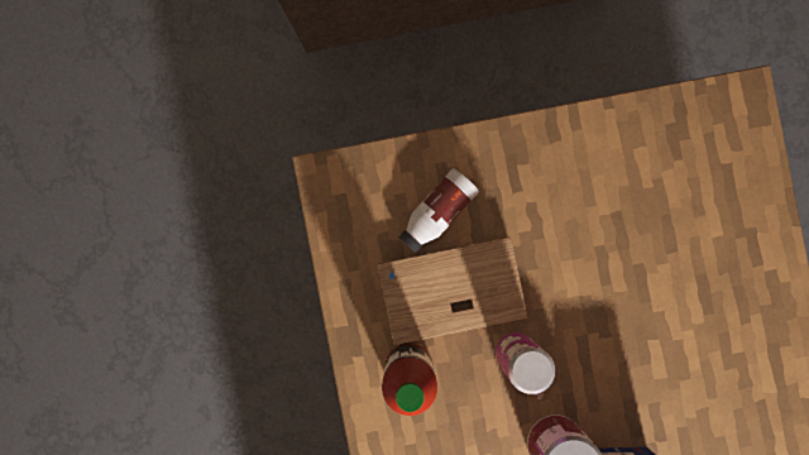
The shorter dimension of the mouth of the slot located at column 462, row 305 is 0.5 in.
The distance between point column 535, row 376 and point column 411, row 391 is 5.8 in.
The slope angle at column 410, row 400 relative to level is 0°.
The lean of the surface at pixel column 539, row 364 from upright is 90°.
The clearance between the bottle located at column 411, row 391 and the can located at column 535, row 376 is 3.2 in.
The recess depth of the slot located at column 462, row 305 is 1.0 in.
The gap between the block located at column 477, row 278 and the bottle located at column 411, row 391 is 0.2 in.
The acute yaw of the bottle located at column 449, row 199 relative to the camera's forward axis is 42°.
